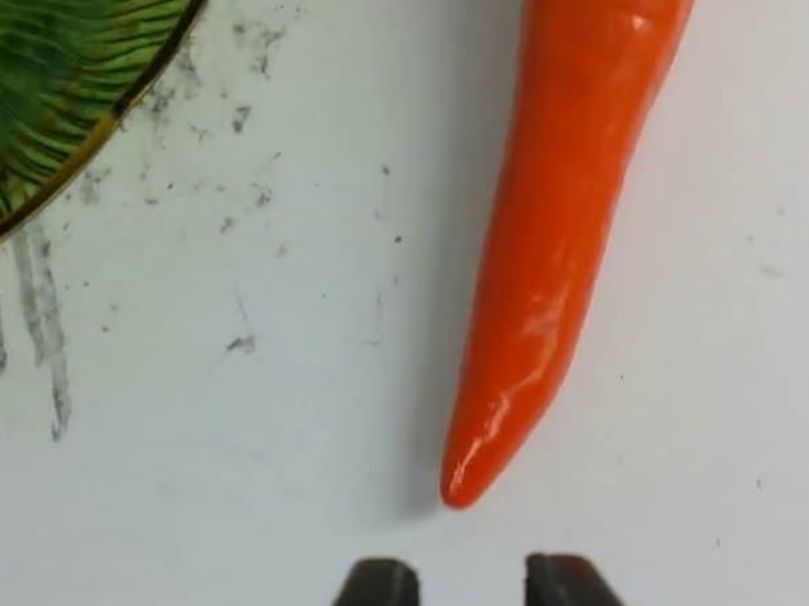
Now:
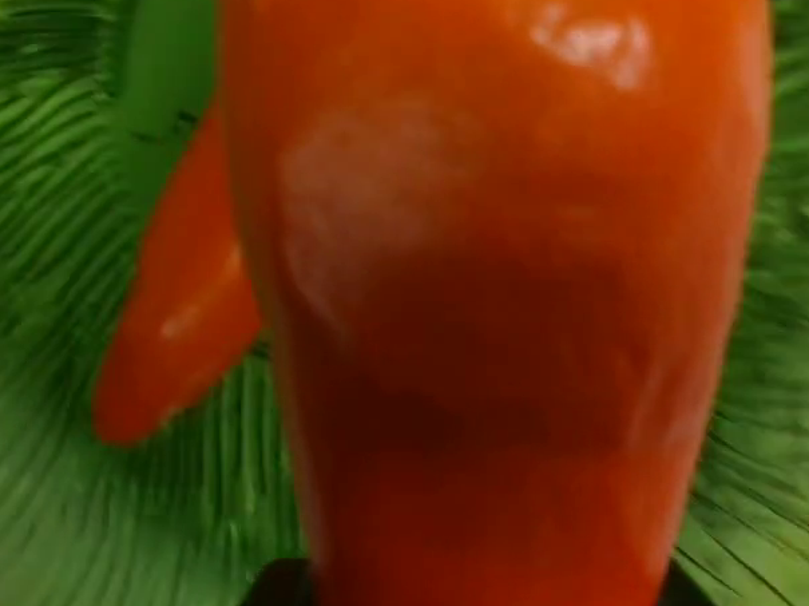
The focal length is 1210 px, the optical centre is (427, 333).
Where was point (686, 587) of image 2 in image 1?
on the gripper
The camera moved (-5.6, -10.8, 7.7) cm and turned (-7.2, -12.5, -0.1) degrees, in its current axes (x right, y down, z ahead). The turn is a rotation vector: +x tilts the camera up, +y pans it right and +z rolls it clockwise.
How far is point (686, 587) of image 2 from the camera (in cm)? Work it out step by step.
Match in image 1: it moves with the camera, so can't triangulate
Estimated depth ≈ 10.7 cm
